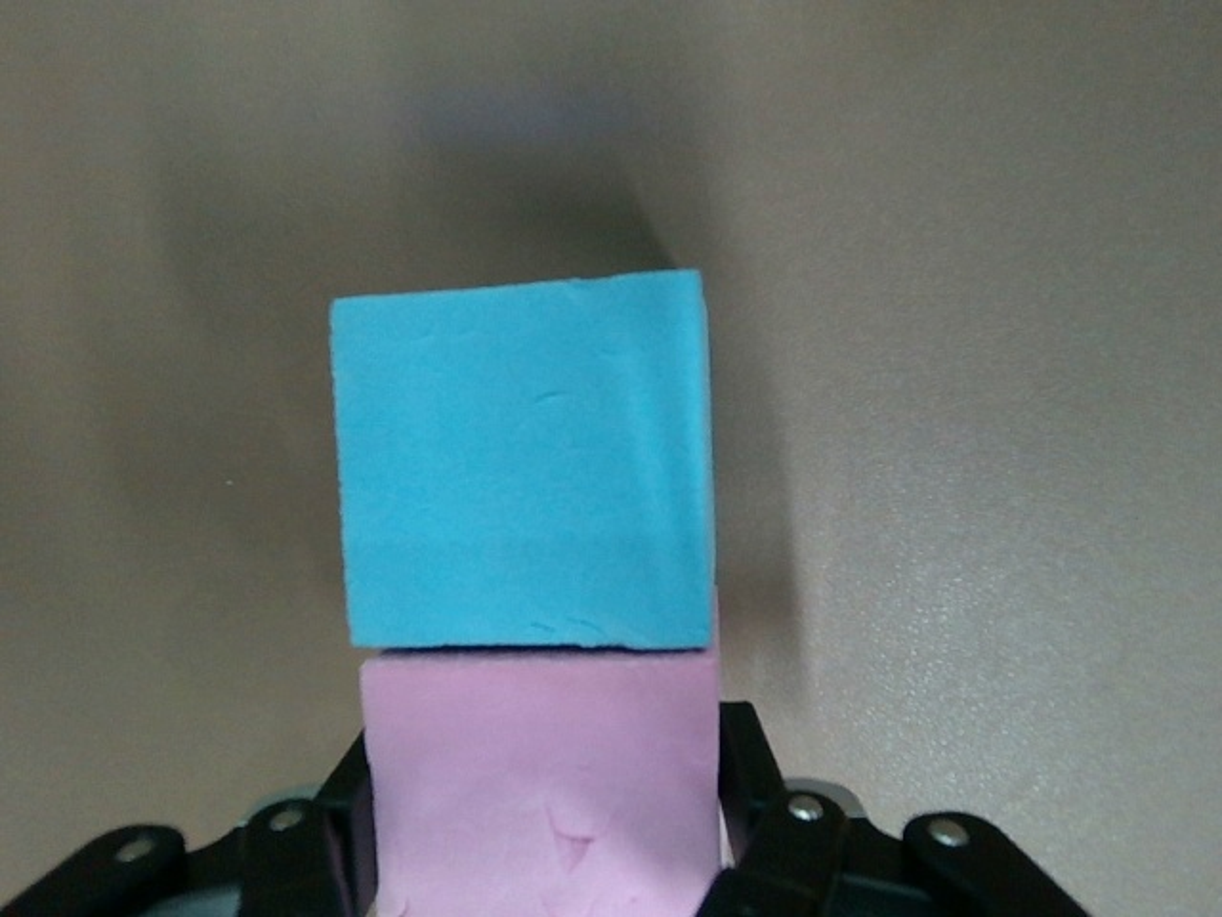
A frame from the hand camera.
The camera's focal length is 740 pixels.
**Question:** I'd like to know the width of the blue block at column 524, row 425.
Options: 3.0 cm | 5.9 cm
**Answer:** 5.9 cm

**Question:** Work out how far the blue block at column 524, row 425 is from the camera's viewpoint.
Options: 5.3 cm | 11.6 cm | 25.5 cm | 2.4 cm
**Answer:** 11.6 cm

